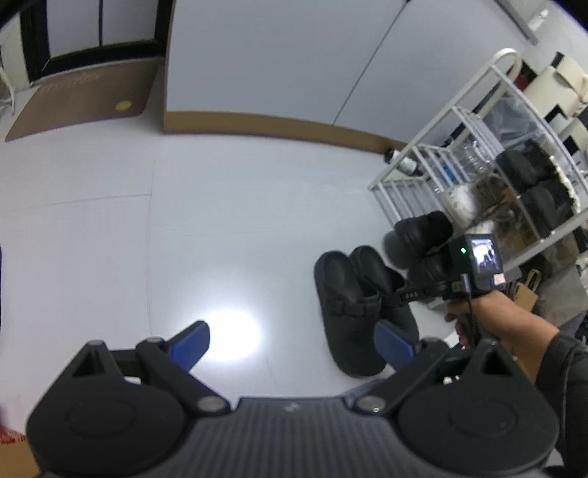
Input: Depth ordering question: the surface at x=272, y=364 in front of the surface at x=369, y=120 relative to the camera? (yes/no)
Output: yes
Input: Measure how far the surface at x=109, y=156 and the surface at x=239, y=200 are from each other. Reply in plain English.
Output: They're about 0.395 m apart.
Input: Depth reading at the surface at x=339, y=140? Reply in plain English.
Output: That's 0.831 m.
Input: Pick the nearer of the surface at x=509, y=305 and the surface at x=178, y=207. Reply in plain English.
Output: Looks like the surface at x=509, y=305.
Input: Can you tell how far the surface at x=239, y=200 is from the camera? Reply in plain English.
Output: I'd say 0.647 m.
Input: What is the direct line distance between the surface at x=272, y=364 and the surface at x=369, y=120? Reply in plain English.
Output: Looks like 0.751 m.
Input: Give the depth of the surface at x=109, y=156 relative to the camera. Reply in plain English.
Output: The camera is 0.575 m from the surface at x=109, y=156.
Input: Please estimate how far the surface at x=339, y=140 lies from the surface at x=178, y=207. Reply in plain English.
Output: Around 0.561 m.
